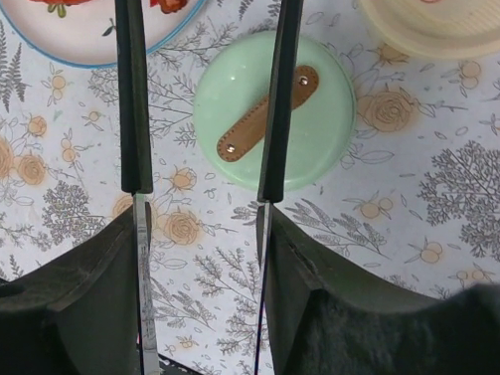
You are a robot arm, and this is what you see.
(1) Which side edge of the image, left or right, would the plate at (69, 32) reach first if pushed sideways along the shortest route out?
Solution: Left
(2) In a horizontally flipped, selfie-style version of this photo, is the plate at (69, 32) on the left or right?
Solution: Right
